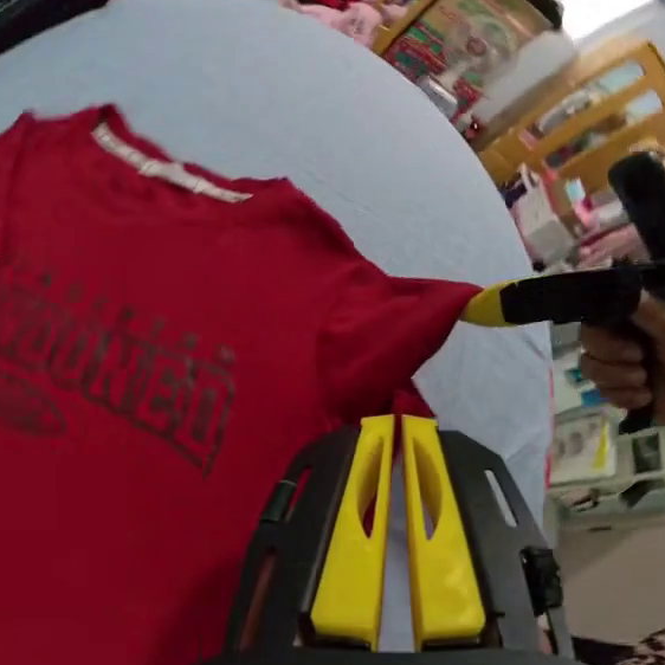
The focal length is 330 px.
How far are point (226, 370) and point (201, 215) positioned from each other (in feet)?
0.420

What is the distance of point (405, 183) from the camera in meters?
0.427

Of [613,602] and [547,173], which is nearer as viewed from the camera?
[613,602]

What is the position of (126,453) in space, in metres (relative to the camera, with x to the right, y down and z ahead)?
(-0.118, 0.058, 0.161)

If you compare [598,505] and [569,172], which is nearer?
[598,505]

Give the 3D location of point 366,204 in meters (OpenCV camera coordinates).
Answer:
(0.032, -0.142, 0.364)

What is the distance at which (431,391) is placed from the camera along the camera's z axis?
0.289 meters

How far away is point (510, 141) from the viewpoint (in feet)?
8.051

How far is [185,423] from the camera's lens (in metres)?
0.184

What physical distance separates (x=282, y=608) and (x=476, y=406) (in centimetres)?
30.2

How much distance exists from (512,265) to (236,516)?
1.709 feet

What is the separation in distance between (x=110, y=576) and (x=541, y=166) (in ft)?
11.414

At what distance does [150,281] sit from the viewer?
0.213 m

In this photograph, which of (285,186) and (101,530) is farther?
(285,186)

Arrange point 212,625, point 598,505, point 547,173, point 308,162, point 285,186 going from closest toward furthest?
point 212,625 → point 285,186 → point 308,162 → point 598,505 → point 547,173

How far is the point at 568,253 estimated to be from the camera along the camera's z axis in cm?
189.6

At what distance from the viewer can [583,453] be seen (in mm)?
1209

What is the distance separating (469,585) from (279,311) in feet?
0.700

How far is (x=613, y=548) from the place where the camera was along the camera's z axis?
1.112 m

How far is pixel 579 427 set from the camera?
129.0 cm

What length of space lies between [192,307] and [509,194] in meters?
2.800

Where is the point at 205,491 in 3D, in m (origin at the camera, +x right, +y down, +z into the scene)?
(-0.076, 0.085, 0.170)

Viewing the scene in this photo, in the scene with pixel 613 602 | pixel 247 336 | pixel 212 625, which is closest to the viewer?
pixel 212 625
